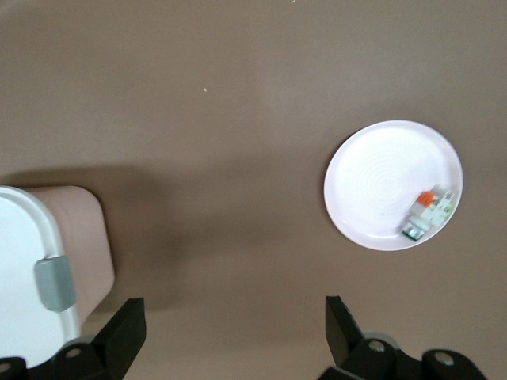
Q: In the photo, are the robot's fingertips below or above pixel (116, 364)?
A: above
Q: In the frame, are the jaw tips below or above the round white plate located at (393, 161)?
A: below
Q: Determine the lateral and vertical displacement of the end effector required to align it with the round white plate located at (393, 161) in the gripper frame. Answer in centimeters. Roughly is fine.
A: 21 centimeters right, 7 centimeters up
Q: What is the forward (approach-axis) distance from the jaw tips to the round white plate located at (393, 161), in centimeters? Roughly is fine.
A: 27 centimeters
